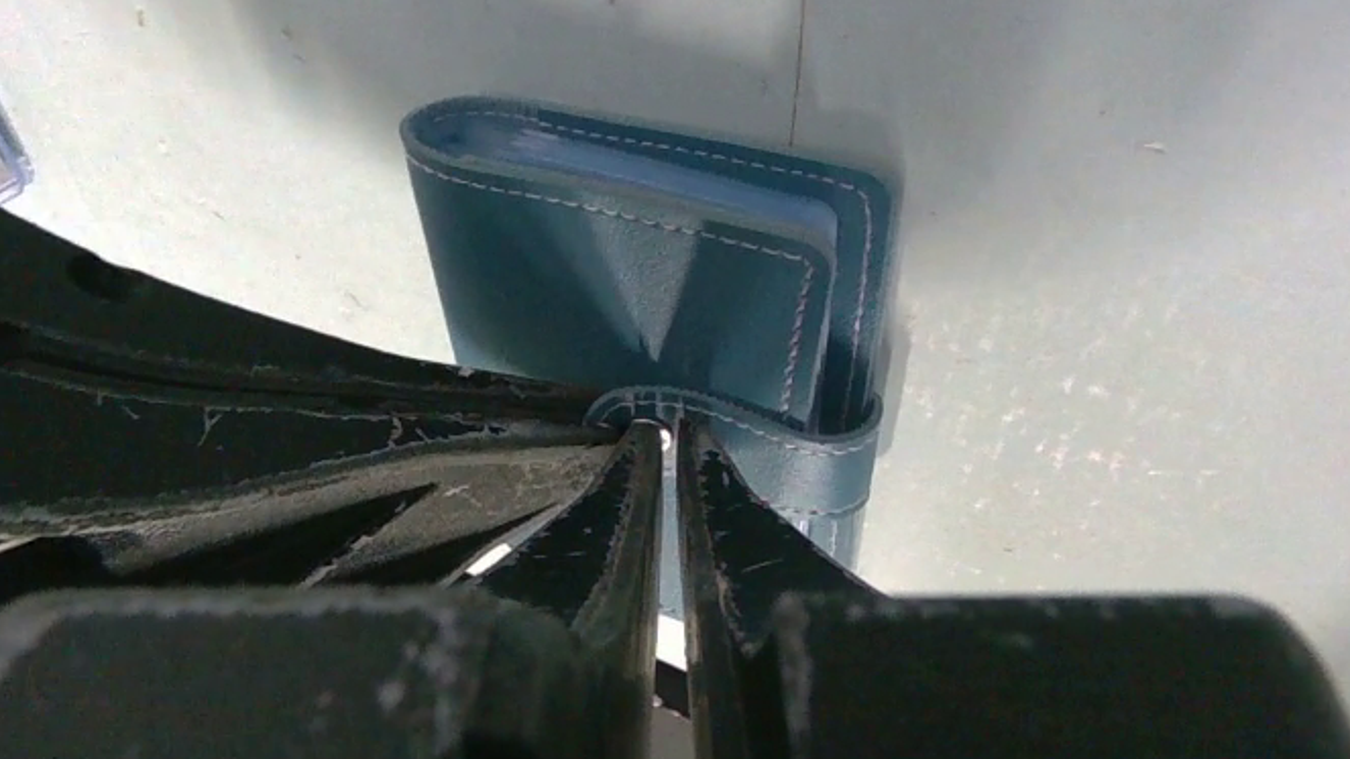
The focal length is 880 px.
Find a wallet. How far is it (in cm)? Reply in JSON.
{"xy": [660, 261], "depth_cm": 12.8}
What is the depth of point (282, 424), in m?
0.11
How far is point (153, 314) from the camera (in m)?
0.11
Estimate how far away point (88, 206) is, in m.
0.23
